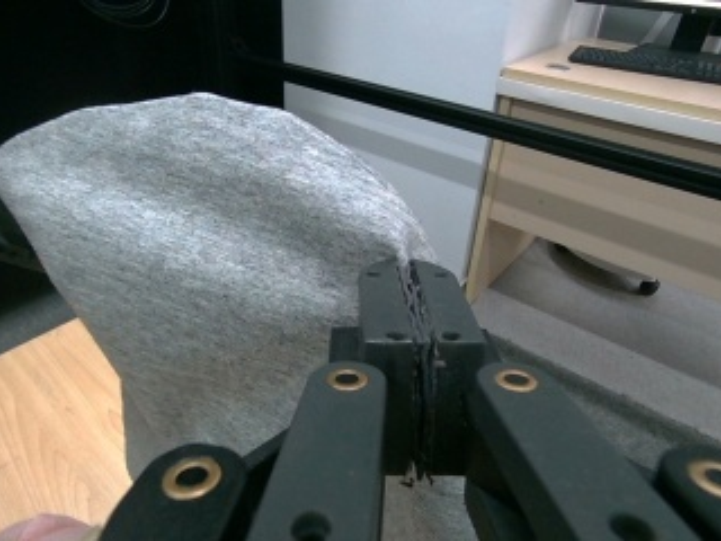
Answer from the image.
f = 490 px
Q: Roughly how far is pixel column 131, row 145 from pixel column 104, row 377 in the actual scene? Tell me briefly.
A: Looks like 46.1 cm.
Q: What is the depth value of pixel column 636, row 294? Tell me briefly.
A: 163.7 cm.
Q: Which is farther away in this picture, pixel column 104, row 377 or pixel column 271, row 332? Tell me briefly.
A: Pixel column 104, row 377.
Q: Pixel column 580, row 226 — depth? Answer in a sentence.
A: It's 125.5 cm away.
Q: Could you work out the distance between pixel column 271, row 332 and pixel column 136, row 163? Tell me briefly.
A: About 6.0 cm apart.
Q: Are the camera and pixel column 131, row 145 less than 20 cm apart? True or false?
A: true
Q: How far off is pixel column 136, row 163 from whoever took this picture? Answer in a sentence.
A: It's roughly 13.3 cm from the lens.
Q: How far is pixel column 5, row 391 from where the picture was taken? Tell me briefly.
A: Roughly 49.8 cm.
